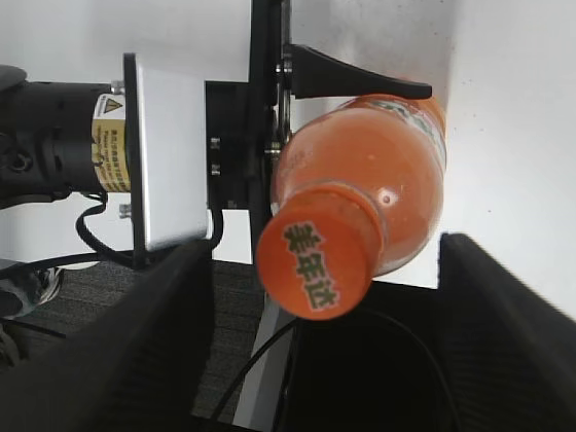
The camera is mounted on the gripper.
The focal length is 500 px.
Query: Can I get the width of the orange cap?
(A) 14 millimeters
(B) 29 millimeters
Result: (B) 29 millimeters
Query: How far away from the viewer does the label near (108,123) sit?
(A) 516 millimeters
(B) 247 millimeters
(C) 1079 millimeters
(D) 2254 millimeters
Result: (B) 247 millimeters
